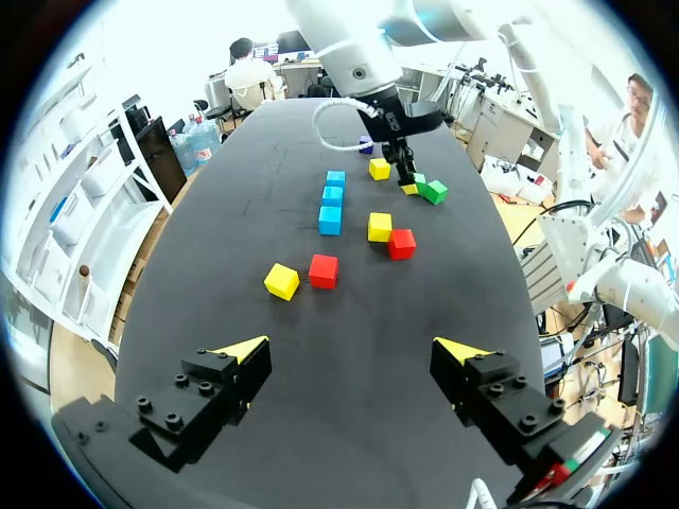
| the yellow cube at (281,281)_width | 4 cm. |
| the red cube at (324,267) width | 3 cm. |
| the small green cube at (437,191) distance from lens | 36 cm. |
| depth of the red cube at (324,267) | 27 cm. |
